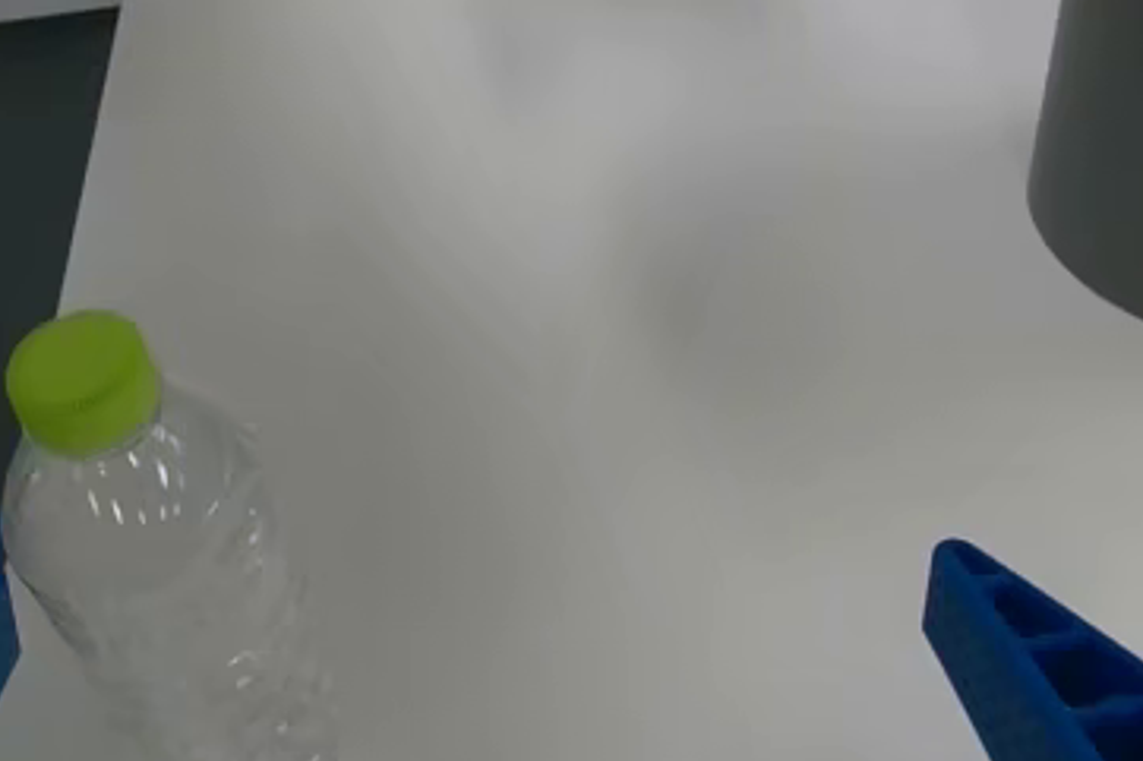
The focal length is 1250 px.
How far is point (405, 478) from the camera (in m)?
0.485
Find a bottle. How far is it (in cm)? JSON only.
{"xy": [149, 532], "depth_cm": 27.8}
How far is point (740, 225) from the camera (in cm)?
57.7
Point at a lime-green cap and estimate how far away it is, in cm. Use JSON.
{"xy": [77, 380], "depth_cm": 26.5}
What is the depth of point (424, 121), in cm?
64.4
